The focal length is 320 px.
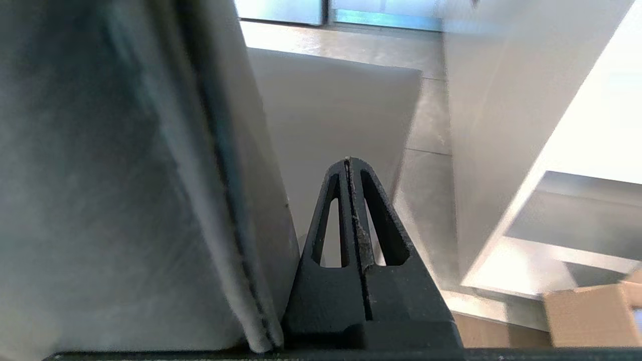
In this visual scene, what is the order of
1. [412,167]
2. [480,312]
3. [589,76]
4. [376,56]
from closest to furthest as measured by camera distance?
[589,76], [480,312], [412,167], [376,56]

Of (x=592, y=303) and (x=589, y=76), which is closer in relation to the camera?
(x=589, y=76)

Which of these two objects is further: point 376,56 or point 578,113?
point 376,56

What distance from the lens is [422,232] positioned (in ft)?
3.008

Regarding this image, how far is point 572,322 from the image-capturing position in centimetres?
59.6

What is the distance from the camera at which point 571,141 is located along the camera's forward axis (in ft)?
1.482

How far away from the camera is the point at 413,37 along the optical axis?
185.8 centimetres

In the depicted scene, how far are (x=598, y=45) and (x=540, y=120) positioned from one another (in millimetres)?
140

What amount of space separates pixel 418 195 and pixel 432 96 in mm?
626

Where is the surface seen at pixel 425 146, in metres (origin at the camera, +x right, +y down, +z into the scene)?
(0.377, -0.135, 1.191)

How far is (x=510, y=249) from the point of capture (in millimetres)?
755

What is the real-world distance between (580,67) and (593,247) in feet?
1.665

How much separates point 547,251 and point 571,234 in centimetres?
8.6

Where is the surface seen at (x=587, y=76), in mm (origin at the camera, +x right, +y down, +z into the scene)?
(342, -137, 417)

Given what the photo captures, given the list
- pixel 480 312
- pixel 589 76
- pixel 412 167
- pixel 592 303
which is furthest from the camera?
pixel 412 167

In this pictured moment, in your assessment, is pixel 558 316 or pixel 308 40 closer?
pixel 558 316

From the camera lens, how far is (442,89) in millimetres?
1477

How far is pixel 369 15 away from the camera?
198.1 centimetres

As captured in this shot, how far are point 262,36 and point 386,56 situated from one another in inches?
29.18

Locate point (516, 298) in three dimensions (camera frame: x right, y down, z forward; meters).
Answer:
(0.464, 0.275, 0.772)

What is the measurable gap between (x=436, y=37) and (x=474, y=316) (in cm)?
162.5

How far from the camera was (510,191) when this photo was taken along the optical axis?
0.590 m

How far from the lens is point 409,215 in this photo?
964 mm
